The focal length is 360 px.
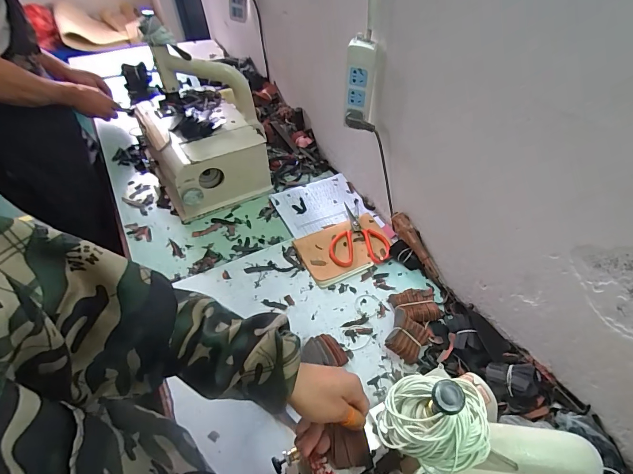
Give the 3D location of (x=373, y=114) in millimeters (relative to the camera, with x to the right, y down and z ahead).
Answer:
(118, -247, 711)

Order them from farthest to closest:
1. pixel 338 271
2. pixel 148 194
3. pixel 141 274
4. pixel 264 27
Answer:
pixel 264 27
pixel 148 194
pixel 338 271
pixel 141 274

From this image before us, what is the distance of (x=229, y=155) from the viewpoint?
831mm

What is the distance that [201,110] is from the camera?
941 mm

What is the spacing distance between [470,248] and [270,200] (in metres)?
0.505

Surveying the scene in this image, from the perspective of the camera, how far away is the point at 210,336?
1.169ft

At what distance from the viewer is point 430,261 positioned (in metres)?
0.729

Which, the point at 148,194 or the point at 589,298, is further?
the point at 148,194

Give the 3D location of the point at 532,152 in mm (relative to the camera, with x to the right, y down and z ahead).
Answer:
(279, -109, 430)

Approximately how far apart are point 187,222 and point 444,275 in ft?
1.966

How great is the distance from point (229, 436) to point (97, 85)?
104.0 cm

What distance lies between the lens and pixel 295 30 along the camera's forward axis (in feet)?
3.284

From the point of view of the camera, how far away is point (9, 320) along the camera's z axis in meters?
0.263

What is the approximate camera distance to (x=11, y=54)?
0.862 metres

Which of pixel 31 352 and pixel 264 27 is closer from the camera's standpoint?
pixel 31 352

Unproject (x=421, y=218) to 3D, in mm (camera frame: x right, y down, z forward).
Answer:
(220, -39, 718)

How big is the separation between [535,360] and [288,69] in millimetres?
1064

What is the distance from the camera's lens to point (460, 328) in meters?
0.628

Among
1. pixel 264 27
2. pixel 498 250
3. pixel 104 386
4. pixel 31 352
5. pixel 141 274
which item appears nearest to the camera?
pixel 31 352

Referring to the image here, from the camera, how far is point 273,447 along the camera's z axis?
54.5 centimetres

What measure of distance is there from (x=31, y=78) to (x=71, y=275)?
720 millimetres

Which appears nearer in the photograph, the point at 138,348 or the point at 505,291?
the point at 138,348

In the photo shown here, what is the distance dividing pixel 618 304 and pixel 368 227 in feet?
1.665
